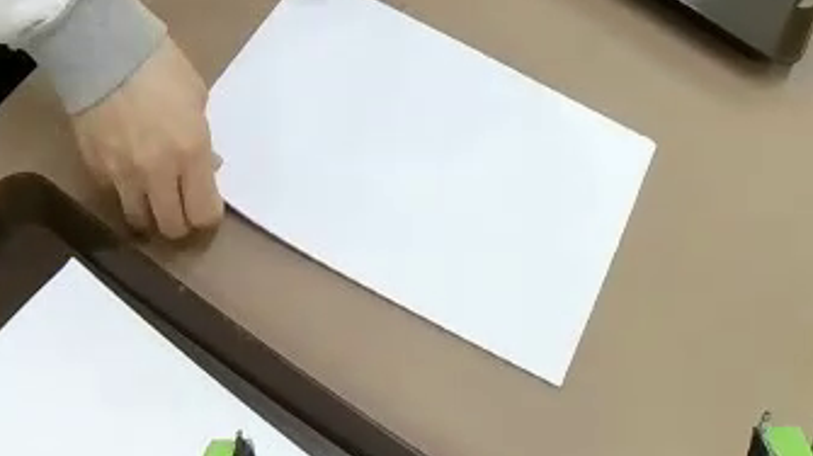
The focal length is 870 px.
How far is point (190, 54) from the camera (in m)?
0.592
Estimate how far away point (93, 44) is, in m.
0.443
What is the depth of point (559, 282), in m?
0.587
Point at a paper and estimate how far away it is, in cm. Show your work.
Position in the image: (399, 156)
Edges: (226, 70), (609, 266)
Size in pixels = sqrt((609 - 226)^2 + (266 - 70)^2) = 430 px
Physical size ≈ 30.2 cm
Distance from the camera = focal length * physical size / size in pixels = 870 * 30.2 / 430 = 61.1 cm
